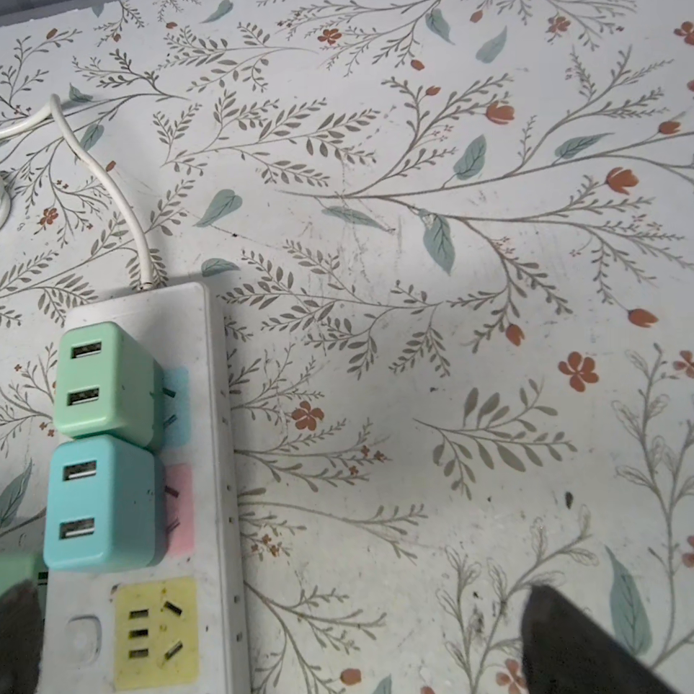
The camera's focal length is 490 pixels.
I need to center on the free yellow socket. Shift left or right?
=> Left
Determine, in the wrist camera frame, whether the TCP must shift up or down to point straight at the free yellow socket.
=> Down
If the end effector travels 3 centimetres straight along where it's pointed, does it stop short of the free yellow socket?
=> Yes
